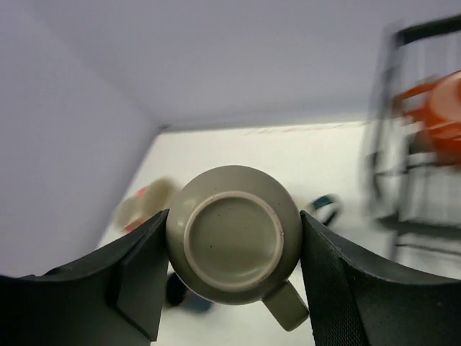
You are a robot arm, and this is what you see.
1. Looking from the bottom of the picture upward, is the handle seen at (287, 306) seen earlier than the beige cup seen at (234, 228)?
yes
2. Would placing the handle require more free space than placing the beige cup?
no
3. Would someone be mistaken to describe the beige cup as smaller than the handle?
yes
